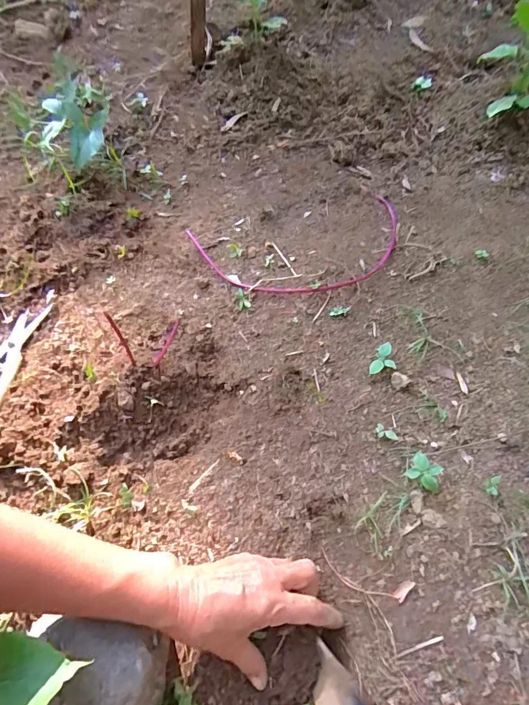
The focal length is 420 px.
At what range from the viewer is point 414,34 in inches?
30.46

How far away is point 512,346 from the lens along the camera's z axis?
0.492 m

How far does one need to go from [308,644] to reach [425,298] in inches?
15.59

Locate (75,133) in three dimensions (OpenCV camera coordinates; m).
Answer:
(-0.270, -0.313, 0.605)

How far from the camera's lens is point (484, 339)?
502 millimetres

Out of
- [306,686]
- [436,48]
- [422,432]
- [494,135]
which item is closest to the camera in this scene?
[306,686]

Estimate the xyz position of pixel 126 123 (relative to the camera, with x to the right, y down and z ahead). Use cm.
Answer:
(-23.3, -38.8, 71.7)

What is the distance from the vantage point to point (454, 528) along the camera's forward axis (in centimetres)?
40.4

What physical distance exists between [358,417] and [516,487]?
164mm

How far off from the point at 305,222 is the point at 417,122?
0.933 ft

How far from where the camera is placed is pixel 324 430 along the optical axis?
1.526 ft

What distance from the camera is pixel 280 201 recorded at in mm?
622

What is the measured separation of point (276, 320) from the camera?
1.733ft

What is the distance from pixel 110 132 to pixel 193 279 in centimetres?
33.6

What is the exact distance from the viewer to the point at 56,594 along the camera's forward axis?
0.279 m

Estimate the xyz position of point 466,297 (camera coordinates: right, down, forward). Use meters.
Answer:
(0.252, -0.069, 0.529)

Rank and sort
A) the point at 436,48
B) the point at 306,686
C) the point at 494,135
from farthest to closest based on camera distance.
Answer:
the point at 436,48
the point at 494,135
the point at 306,686

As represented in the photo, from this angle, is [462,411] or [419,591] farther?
[462,411]

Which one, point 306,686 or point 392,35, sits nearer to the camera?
point 306,686

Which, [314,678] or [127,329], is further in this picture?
[127,329]

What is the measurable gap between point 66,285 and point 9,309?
82 mm

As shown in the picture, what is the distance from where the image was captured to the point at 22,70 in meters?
0.897

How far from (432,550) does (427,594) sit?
0.124ft
